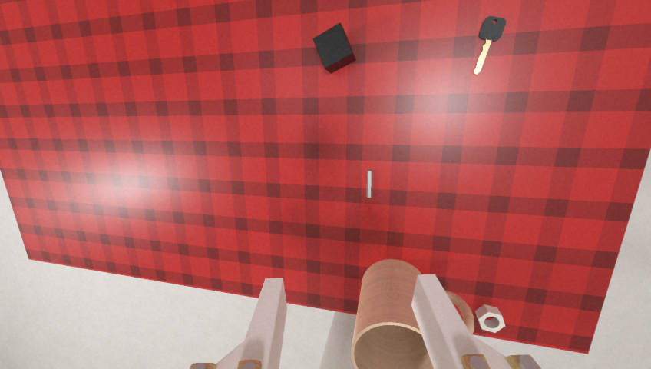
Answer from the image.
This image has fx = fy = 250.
farther from camera (the cube at (334, 48) vs the spot at pixel (334, 183)): spot at pixel (334, 183)
d_depth(the nut at (491, 323), the key at (489, 36)) (centimeters): 6.5
the mug at (393, 308) z-depth (centimeters): 24.2
front-most of the spot at pixel (219, 95), the spot at pixel (361, 44): spot at pixel (361, 44)
